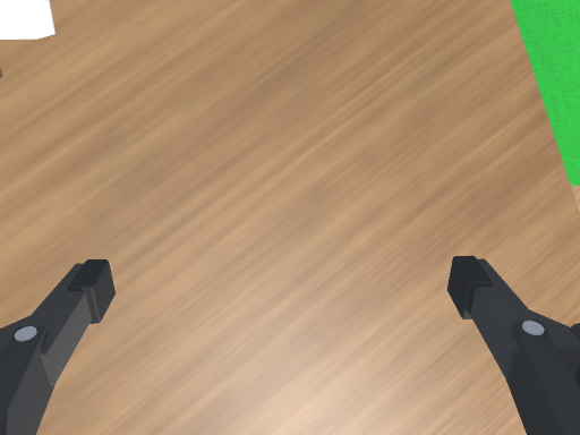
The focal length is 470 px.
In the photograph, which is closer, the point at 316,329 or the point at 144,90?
the point at 144,90

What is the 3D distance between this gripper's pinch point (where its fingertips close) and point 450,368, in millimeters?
201

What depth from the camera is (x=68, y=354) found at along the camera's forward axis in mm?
117

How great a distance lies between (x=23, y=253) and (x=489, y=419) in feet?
1.01

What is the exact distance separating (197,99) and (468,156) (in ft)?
0.49

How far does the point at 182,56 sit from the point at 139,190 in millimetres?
58

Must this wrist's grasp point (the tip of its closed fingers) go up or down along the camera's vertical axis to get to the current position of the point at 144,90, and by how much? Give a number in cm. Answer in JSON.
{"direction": "up", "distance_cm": 6.8}

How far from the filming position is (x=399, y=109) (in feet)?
0.76

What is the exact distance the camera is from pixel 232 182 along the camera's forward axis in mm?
211

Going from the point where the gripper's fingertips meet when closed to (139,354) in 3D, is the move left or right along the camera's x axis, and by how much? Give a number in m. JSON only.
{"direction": "left", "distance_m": 0.067}

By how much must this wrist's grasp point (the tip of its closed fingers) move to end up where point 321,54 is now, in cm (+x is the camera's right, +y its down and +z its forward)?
(1.6, -9.0, 6.7)

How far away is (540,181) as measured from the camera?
0.919ft

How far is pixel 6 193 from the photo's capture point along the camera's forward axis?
7.07 inches

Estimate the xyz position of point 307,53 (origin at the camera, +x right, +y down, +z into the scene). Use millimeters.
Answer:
(8, -72, 207)

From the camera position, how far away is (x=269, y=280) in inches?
9.12

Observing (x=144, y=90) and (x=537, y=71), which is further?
(x=537, y=71)

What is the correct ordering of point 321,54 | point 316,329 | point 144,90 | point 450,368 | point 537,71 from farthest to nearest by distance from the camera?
1. point 537,71
2. point 450,368
3. point 316,329
4. point 321,54
5. point 144,90

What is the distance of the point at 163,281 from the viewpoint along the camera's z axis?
21.2cm

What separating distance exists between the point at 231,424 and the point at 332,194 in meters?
0.13

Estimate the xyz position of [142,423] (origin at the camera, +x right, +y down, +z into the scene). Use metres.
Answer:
(-0.072, 0.100, 0.228)

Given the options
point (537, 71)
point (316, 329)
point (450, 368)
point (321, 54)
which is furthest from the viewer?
point (537, 71)

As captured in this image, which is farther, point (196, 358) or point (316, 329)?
point (316, 329)

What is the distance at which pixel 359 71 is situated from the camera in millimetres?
219

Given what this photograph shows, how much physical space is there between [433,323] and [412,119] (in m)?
0.12

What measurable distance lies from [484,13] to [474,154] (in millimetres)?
71

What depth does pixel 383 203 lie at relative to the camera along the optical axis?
0.24 meters

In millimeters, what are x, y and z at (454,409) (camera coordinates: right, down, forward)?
(108, 126, 309)
